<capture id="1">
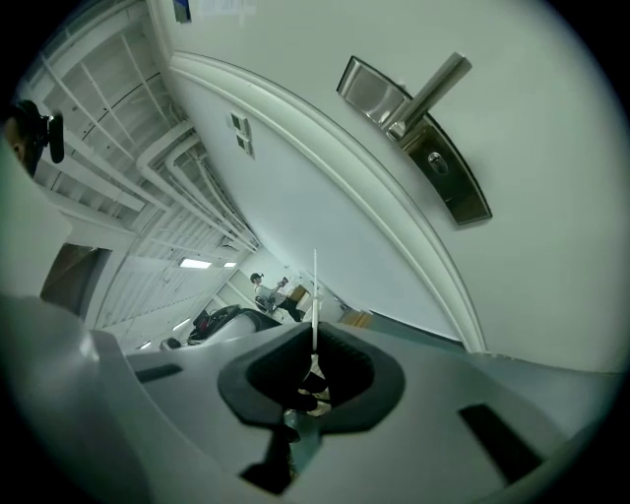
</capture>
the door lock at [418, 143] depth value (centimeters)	17
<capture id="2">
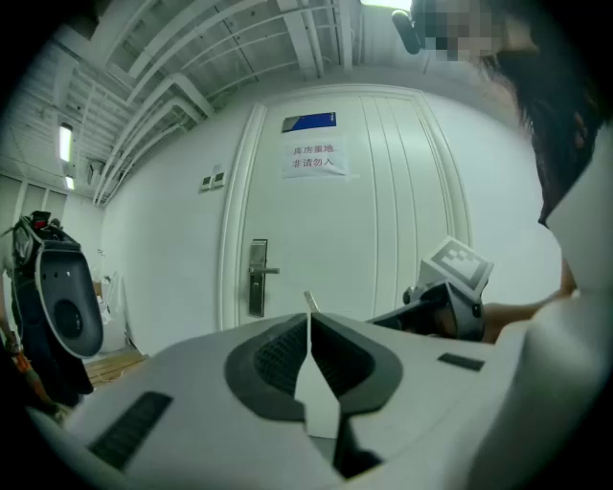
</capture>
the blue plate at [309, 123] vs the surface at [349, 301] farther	blue plate at [309, 123]
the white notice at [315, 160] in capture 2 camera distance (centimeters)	58
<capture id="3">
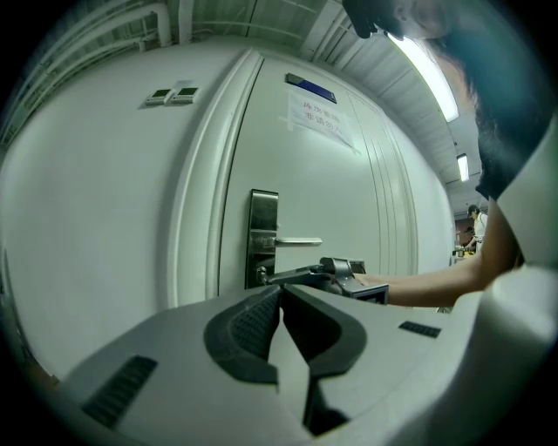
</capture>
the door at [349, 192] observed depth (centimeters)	42
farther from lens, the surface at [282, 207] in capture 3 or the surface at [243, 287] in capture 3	surface at [282, 207] in capture 3
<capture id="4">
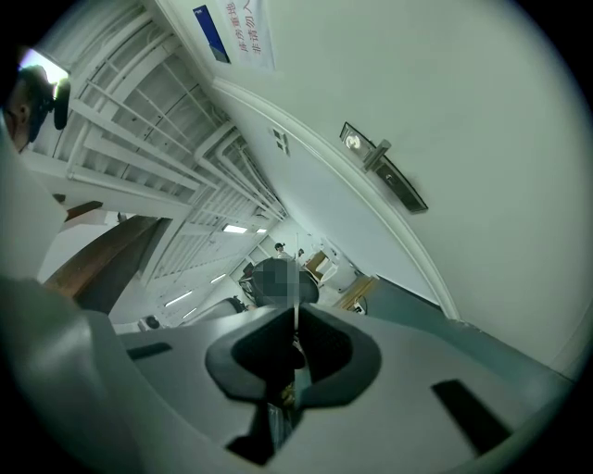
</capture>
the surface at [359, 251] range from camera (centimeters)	138
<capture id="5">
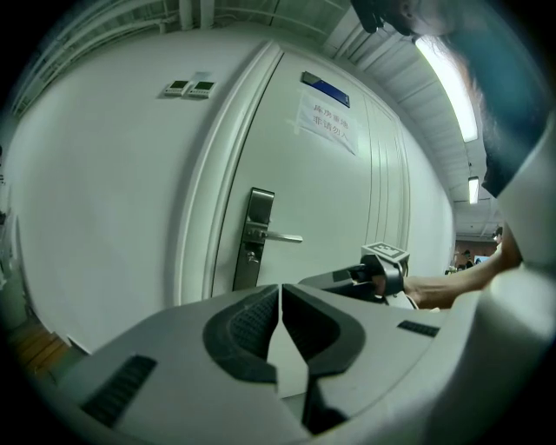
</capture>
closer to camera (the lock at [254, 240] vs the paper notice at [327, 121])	lock
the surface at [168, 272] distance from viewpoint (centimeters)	28
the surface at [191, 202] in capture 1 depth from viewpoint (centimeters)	128
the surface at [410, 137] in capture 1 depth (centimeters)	17
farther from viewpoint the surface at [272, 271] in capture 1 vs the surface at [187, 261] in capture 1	surface at [272, 271] in capture 1
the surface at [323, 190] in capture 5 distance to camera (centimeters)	43
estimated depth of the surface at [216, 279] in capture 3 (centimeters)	26
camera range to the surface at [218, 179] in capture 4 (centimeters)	171
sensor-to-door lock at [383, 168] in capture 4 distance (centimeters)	32
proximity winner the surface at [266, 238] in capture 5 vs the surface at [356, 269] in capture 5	surface at [356, 269] in capture 5
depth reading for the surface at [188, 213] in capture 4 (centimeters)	158
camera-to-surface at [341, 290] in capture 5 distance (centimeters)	15
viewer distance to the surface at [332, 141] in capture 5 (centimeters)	45
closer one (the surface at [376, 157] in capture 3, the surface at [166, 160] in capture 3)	surface at [166, 160] in capture 3
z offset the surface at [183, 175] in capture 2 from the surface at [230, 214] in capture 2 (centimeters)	17
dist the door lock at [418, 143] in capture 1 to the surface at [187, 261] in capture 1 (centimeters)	326
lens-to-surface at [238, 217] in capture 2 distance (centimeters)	62
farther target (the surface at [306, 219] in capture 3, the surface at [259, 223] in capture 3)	surface at [306, 219] in capture 3
